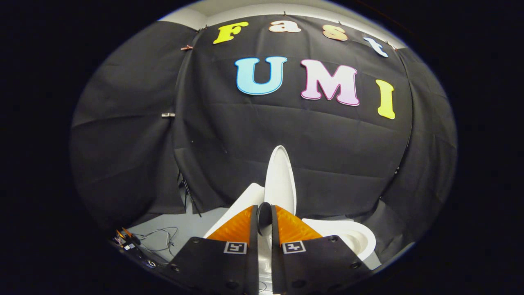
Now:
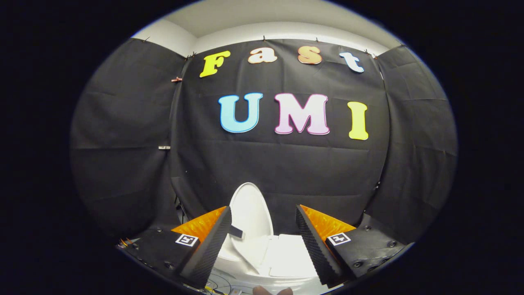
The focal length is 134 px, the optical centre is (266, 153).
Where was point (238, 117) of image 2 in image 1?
[259, 79]
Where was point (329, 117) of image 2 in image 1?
[358, 90]
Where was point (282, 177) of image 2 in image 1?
[306, 149]
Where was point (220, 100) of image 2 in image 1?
[237, 62]
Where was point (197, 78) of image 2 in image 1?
[210, 45]
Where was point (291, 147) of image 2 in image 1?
[318, 114]
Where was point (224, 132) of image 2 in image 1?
[240, 94]
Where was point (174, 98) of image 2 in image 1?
[183, 64]
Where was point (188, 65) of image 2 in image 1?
[199, 35]
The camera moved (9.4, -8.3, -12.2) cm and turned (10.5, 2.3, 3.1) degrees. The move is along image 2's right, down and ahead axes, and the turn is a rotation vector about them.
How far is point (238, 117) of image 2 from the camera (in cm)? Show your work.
In image 1: (259, 79)
Lens distortion: too large to triangulate
Depth ≈ 89.3 cm
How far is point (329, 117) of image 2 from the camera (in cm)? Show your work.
In image 1: (358, 90)
Lens distortion: too large to triangulate
Depth ≈ 79.6 cm
